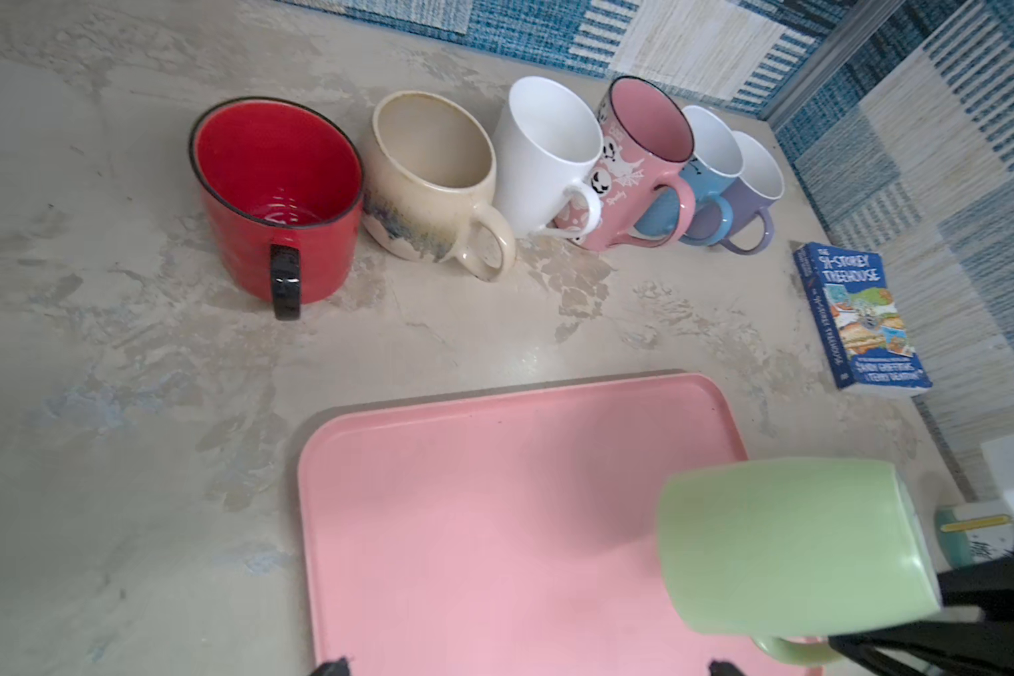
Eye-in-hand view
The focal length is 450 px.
Prompt: Does dragging the red mug at (276, 165) leftward take it away from the middle of the image?
Response: yes

Prompt: If a robot used the pink mug at (641, 162)'s position as its estimate of where the red mug at (276, 165) is, which way would that estimate be off in the image, left or right?
Response: right

Prompt: A robot ignoring depth compares the image sizes of the red mug at (276, 165) and the light green mug at (792, 546). Would it overestimate or underestimate the true size of the light green mug at (792, 546) relative to the red mug at (276, 165)?
Response: overestimate

Prompt: If you read the image row by row starting at the top edge, which of the light green mug at (792, 546) or the red mug at (276, 165) comes up first?
Response: the red mug

